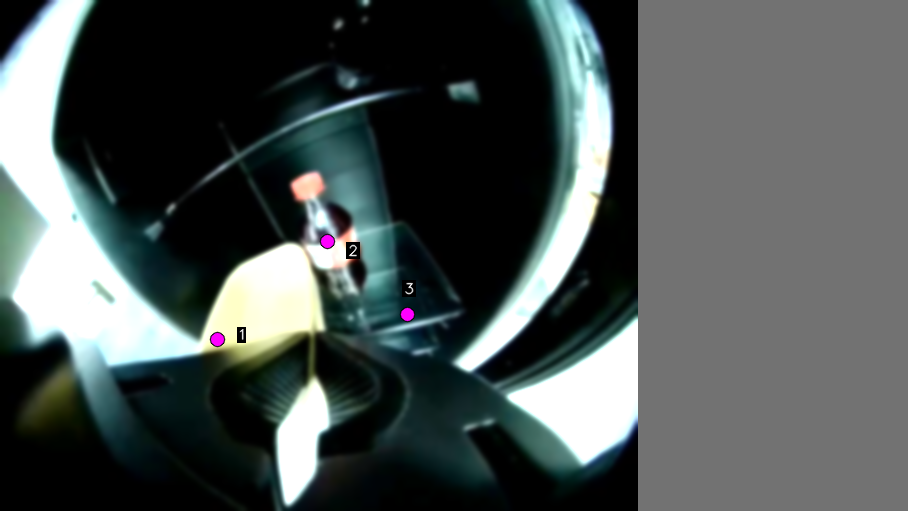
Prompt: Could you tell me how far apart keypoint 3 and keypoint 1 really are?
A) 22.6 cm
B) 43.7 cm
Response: A)

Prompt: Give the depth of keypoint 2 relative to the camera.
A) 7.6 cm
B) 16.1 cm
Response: B)

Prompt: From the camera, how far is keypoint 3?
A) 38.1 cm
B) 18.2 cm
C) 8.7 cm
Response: B)

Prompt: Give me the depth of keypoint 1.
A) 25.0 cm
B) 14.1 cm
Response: B)

